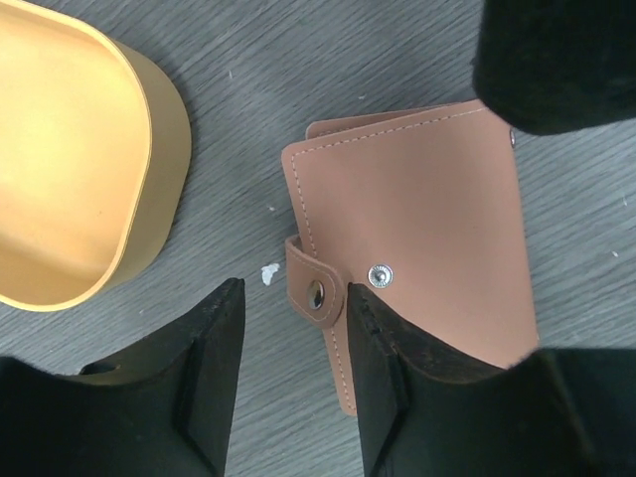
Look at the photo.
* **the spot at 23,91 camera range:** 0.180 metres
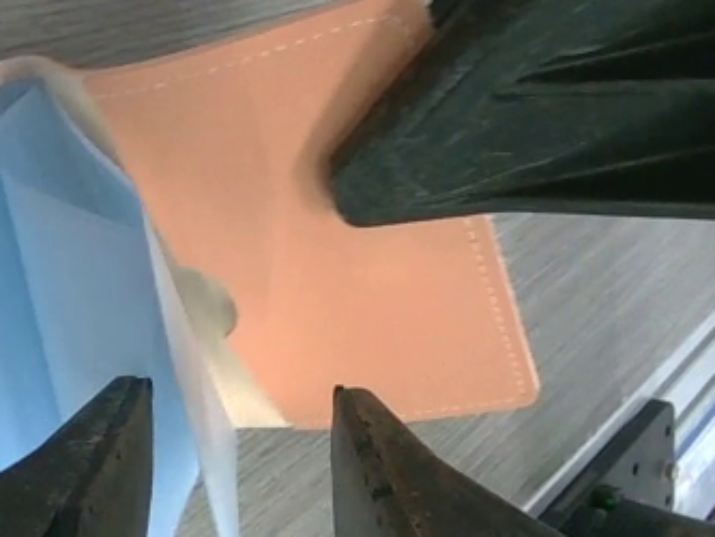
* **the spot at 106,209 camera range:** 0.166 metres
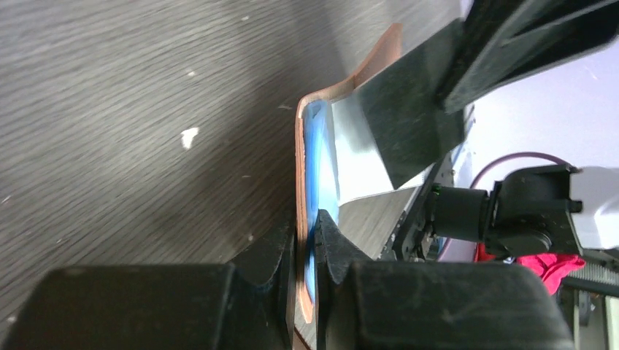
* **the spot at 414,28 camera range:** 0.335 metres
